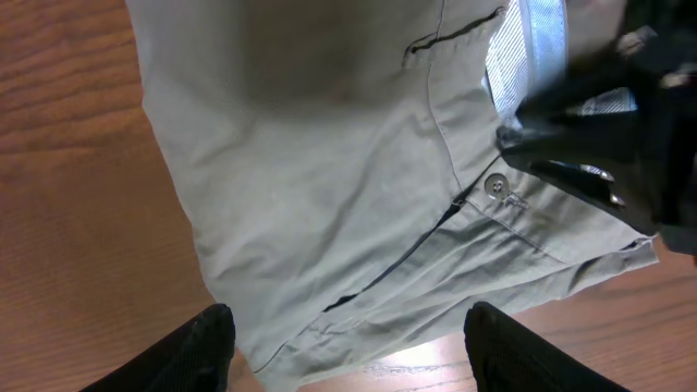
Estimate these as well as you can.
[request] What's the z-distance of the surface at 267,155 from the camera? I need it in centimetres.
[reply] Estimated at 18.6 centimeters.
[request] Find the distance between the surface at 306,227 and the camera. I need it in centimetres.
[reply] I'd say 19.9 centimeters.
[request] What's the length of the vector from the surface at 502,284 to the surface at 306,227? I need it in centimetres.
[reply] They're about 12.5 centimeters apart.
[request] Tell me how far into the scene the surface at 488,15 sits, measured from the camera. I need it in centimetres.
[reply] It's about 18.0 centimeters away.
[request] Give me the depth of the surface at 113,307. I need it in centimetres.
[reply] Roughly 27.3 centimeters.
